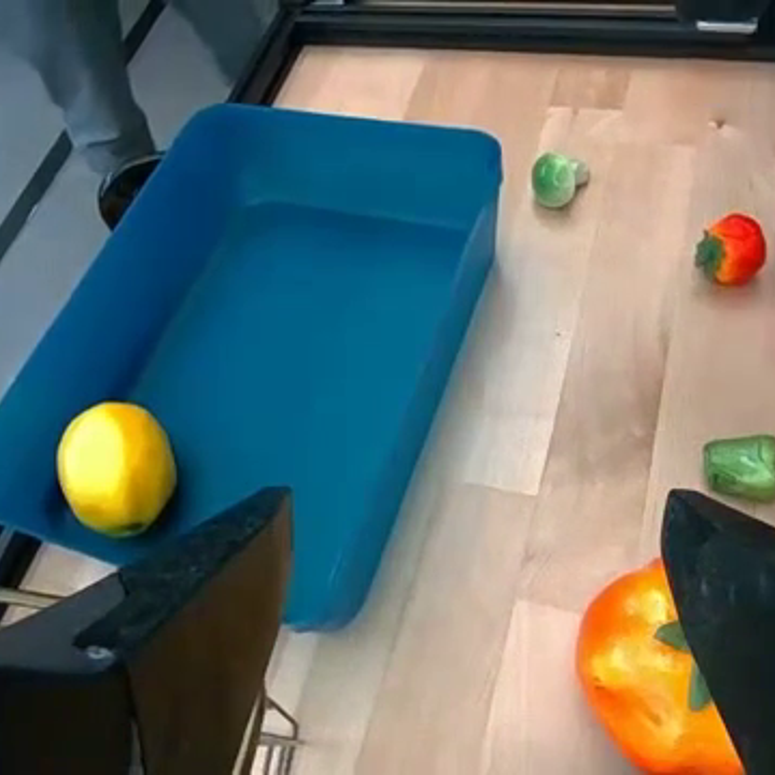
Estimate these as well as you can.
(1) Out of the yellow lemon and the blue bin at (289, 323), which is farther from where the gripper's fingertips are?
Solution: blue bin
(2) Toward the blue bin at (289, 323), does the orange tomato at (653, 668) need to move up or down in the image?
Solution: up
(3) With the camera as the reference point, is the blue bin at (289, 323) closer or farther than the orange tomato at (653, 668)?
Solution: farther
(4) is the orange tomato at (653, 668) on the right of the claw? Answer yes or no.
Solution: yes
